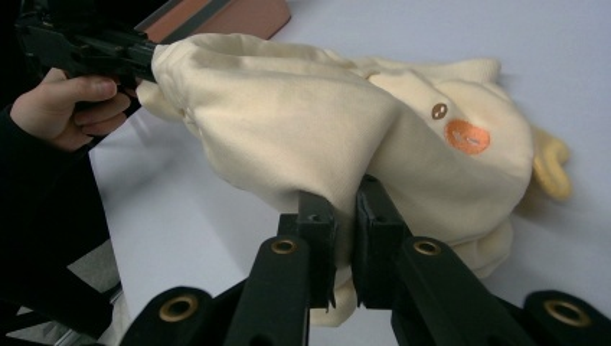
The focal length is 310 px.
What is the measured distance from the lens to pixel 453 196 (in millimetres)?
117

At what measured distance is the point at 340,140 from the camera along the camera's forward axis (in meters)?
0.095

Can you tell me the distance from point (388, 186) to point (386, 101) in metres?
0.031

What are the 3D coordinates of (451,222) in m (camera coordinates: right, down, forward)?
(0.054, 0.018, 0.115)

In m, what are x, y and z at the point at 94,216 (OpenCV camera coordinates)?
(-0.819, 0.171, 1.209)

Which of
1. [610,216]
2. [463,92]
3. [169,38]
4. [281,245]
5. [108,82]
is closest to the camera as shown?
[281,245]

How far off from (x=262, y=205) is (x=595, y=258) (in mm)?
203

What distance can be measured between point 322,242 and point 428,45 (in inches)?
10.69

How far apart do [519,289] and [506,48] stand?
186 mm

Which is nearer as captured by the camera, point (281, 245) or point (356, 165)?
point (281, 245)

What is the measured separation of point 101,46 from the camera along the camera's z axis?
0.807 ft

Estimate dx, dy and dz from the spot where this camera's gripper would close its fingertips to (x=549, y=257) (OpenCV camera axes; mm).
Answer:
(107, 33, 34)

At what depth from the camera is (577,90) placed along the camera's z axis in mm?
192

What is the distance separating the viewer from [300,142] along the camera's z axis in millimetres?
98

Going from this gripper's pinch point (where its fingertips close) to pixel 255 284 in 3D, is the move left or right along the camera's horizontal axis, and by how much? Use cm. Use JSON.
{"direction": "left", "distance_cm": 1.8}

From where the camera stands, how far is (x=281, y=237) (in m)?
0.072

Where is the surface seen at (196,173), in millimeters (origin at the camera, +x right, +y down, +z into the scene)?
(-115, 1, 333)

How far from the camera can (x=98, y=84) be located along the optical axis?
0.258 metres

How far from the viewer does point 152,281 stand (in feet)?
0.866

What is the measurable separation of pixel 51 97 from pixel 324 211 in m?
0.298

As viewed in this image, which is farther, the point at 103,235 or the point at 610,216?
the point at 103,235

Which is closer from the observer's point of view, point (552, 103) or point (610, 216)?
point (610, 216)

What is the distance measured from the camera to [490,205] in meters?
0.117

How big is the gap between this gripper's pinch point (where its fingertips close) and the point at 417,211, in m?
0.035

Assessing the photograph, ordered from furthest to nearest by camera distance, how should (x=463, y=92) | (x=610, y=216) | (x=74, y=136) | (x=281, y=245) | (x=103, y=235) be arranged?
(x=103, y=235) → (x=74, y=136) → (x=463, y=92) → (x=610, y=216) → (x=281, y=245)

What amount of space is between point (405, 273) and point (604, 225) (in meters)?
0.143

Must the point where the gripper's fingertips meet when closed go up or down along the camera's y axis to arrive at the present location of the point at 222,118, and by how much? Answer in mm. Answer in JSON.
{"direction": "up", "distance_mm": 27}
